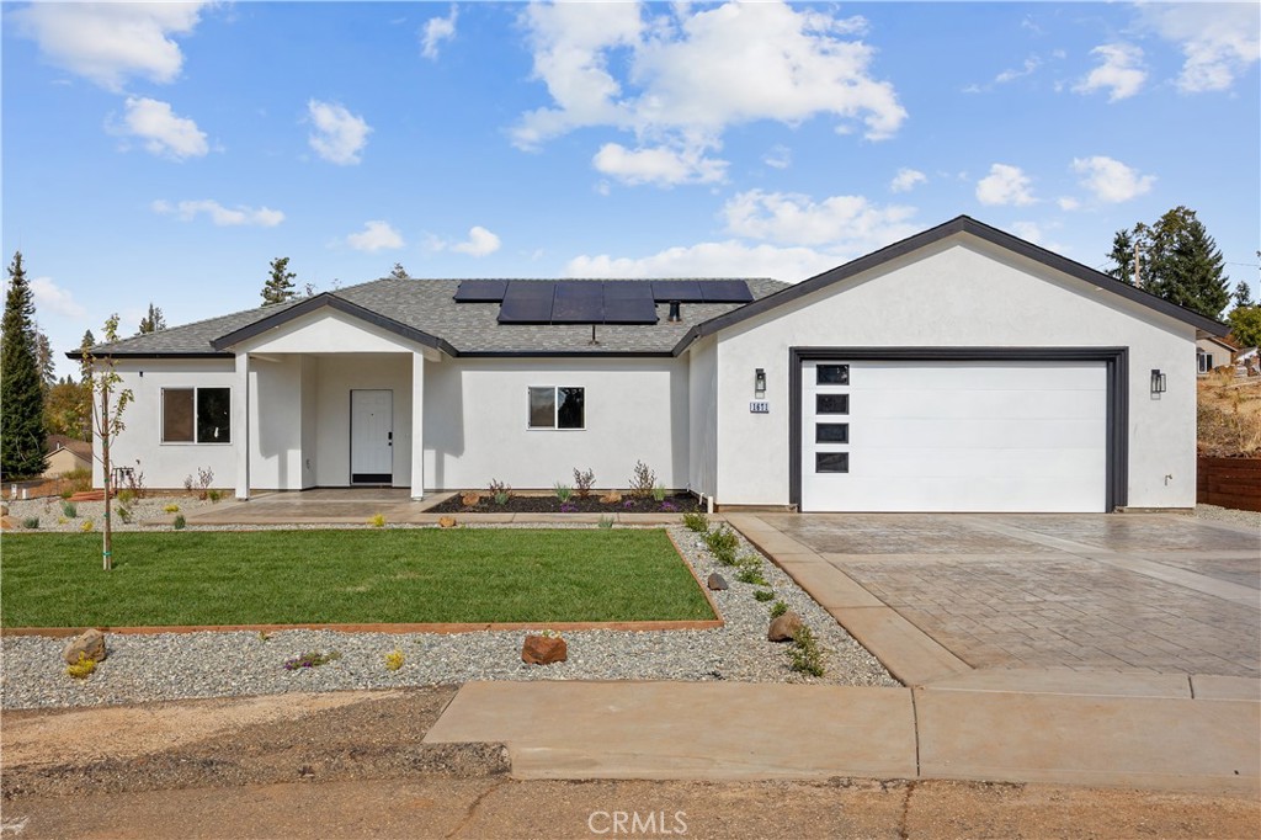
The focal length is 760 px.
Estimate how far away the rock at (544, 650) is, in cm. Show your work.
Edges: (521, 650), (567, 650)
Physical span ≈ 32.8 cm
Span in the image = 567 − 521 = 46 px
Depth = focal length × physical span / span in the image = 760 × 32.8 / 46 = 541.9 cm
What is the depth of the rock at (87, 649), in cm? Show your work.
Edges: (63, 651), (106, 651)
Physical span ≈ 31.2 cm
Span in the image = 106 − 63 = 43 px
Depth = focal length × physical span / span in the image = 760 × 31.2 / 43 = 551.4 cm
